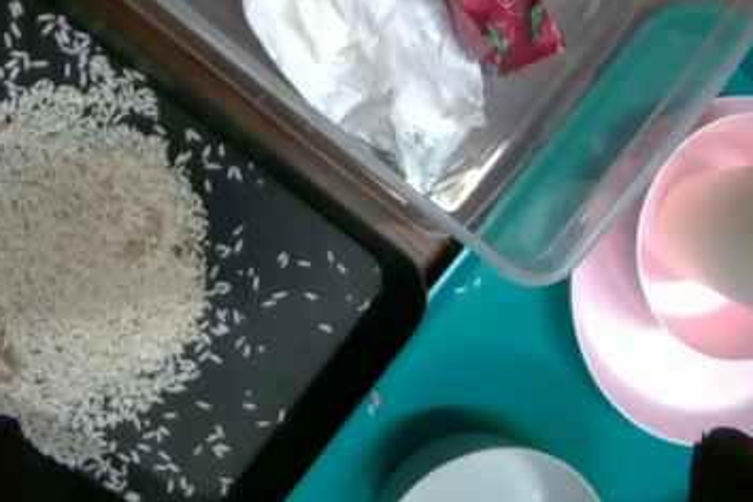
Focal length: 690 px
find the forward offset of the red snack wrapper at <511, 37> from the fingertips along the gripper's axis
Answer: 22.0 centimetres.
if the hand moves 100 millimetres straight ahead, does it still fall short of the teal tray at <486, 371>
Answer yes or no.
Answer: Yes.
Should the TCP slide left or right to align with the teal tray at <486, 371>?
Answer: Right.
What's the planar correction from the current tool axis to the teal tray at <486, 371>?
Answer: 6.4 centimetres to the right and 16.2 centimetres down.
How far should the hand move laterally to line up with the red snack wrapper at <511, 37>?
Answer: 6.2 centimetres to the right.
